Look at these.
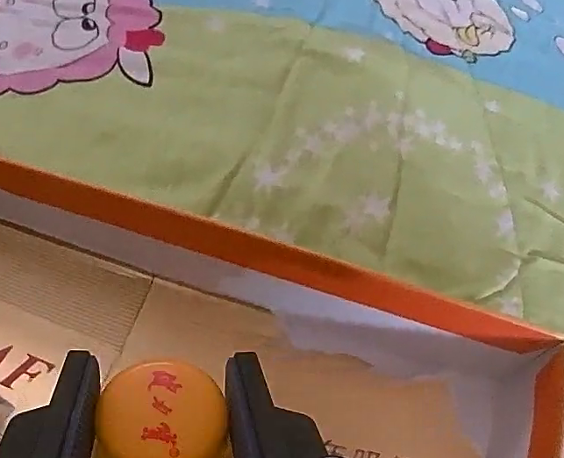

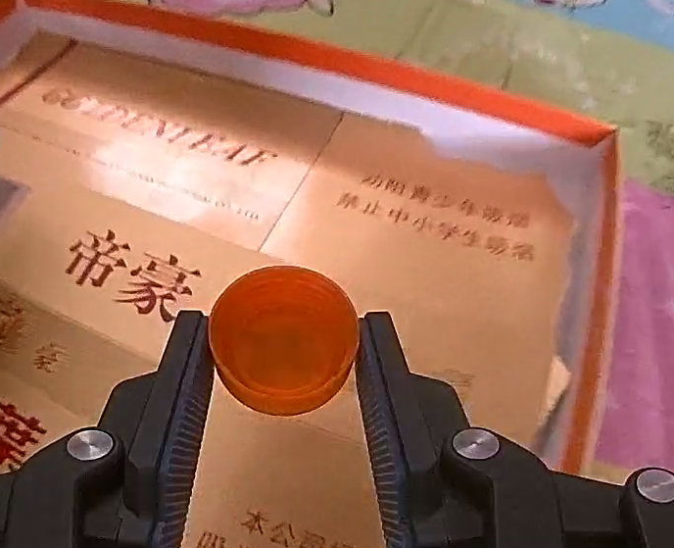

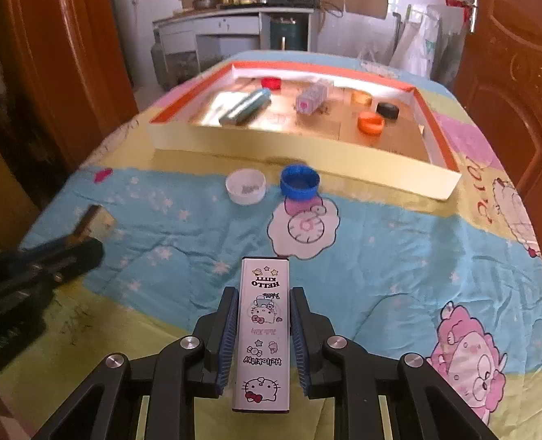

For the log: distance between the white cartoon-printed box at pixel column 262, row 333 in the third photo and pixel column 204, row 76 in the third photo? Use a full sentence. The white cartoon-printed box at pixel column 262, row 333 in the third photo and pixel column 204, row 76 in the third photo are 0.459 metres apart.
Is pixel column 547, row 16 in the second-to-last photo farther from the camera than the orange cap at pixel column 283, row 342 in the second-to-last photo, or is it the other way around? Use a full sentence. Between pixel column 547, row 16 in the second-to-last photo and the orange cap at pixel column 283, row 342 in the second-to-last photo, the one lying at greater depth is pixel column 547, row 16 in the second-to-last photo.
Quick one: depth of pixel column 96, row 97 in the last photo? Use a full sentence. The camera depth at pixel column 96, row 97 in the last photo is 0.237 metres.
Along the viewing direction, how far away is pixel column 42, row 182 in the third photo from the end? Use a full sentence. Pixel column 42, row 182 in the third photo from the end is at a depth of 0.131 metres.
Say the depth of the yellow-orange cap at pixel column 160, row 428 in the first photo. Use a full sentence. From the lens, the yellow-orange cap at pixel column 160, row 428 in the first photo is about 0.104 metres away.
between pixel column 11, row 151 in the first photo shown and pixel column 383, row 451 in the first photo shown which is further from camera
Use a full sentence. Measured from the camera, the farther of pixel column 11, row 151 in the first photo shown and pixel column 383, row 451 in the first photo shown is pixel column 11, row 151 in the first photo shown.
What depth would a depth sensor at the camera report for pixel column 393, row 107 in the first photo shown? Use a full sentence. Relative to the camera, pixel column 393, row 107 in the first photo shown sits at a depth of 0.209 metres.
